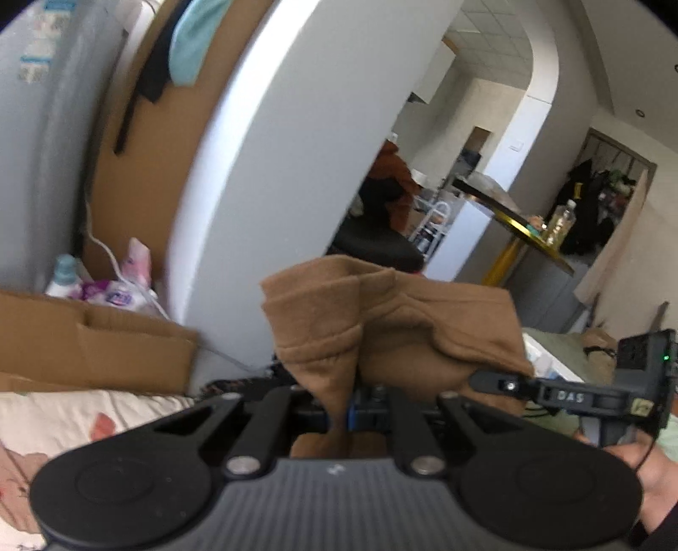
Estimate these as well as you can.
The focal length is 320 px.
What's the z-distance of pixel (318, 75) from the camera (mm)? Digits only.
381
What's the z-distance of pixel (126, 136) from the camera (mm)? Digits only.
517
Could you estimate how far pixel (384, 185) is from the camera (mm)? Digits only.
1086
